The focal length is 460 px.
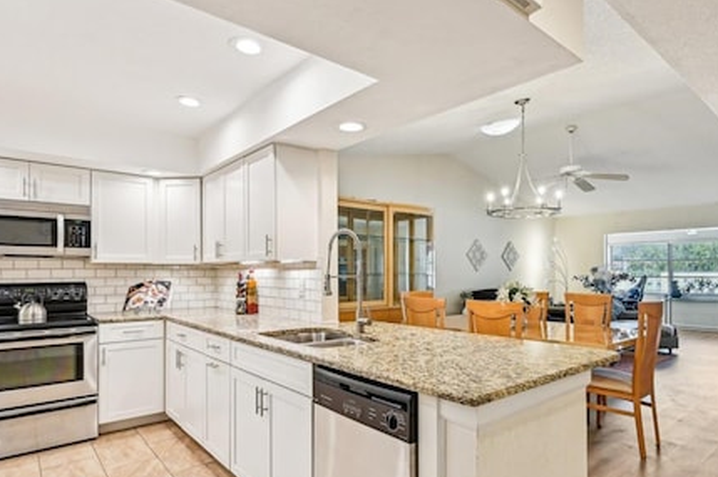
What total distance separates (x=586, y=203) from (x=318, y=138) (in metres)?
7.19

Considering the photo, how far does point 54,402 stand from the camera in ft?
10.9

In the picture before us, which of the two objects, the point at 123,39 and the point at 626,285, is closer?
the point at 123,39

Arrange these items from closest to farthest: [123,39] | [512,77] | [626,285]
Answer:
[512,77]
[123,39]
[626,285]

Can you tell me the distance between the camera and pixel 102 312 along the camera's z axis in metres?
4.08

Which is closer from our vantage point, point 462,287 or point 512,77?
point 512,77

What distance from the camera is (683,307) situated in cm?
867

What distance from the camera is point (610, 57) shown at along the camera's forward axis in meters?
3.55

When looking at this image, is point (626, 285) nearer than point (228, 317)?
No

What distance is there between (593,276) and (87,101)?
8.86 meters

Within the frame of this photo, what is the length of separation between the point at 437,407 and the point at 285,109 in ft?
7.10

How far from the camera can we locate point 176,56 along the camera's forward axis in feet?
8.94

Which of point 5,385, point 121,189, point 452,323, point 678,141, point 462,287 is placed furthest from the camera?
point 462,287

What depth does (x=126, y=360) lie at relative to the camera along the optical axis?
3634 millimetres

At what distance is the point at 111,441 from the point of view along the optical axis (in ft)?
11.3

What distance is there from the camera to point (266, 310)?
3.92 m

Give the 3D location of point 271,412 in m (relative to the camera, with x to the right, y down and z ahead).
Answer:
(-0.42, 0.86, 2.23)

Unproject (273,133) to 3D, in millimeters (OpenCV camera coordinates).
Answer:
(-541, -678, 3093)

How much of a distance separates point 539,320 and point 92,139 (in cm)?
400

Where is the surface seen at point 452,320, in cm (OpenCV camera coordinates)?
(110, 95, 513)

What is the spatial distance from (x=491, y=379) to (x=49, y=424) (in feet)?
10.8

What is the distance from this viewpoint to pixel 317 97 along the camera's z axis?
265 cm

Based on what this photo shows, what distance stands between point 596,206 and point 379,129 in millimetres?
7294
